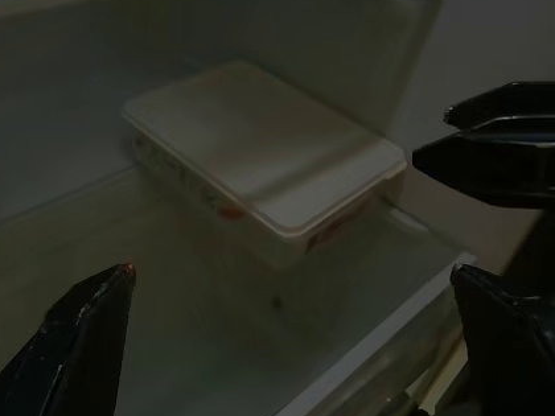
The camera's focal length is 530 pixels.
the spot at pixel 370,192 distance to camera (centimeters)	40.6
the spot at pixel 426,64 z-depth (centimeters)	38.5
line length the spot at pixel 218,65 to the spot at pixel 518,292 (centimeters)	47.3
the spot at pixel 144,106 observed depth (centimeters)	42.9
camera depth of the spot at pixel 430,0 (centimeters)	36.3
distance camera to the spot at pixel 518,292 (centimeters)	9.0
